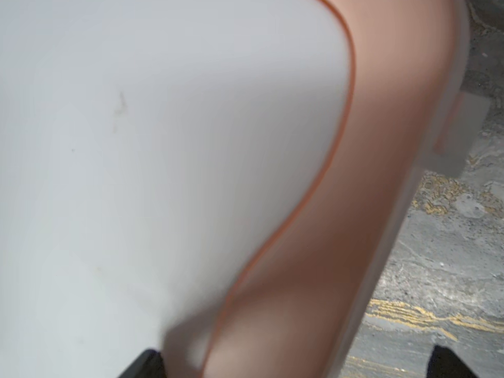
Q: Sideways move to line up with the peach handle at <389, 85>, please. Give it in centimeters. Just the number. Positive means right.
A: 1.6
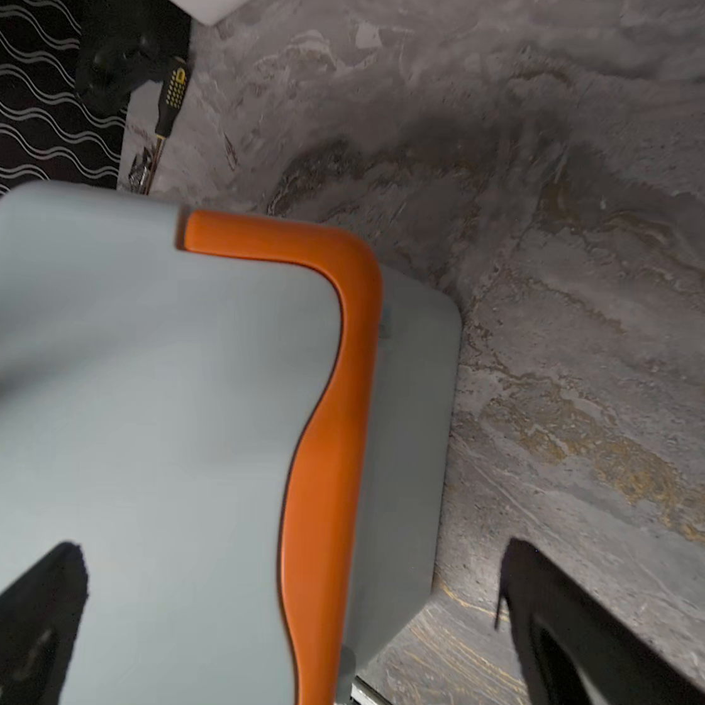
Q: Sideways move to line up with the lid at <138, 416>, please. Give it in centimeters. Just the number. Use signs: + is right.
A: -5.9
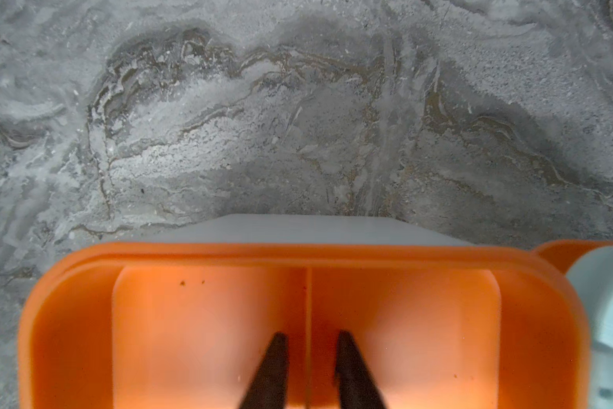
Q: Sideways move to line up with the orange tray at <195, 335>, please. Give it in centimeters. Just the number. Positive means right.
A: -4.7
